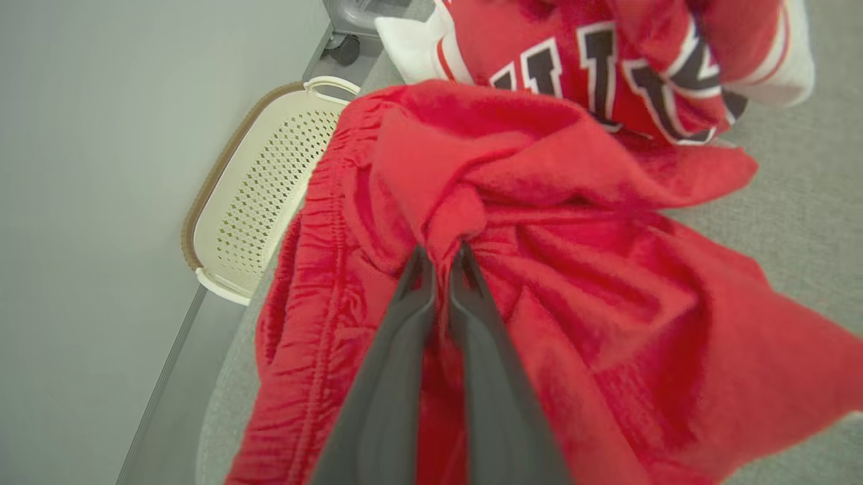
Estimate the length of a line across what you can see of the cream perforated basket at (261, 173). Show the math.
Actual size ≈ 33.0 cm
Opposite edges: (203, 285), (312, 79)
Size in the image = sqrt((312 - 203)^2 + (285 - 79)^2) = 233 px
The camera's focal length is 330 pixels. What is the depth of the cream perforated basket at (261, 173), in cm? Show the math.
Distance = focal length * actual size / size in the image = 330 * 33.0 / 233 = 46.7 cm
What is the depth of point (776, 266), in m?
0.13
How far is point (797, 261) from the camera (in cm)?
13.3
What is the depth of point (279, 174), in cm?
51.9
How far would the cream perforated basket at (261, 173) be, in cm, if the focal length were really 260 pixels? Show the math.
Distance = focal length * actual size / size in the image = 260 * 33.0 / 233 = 36.8 cm
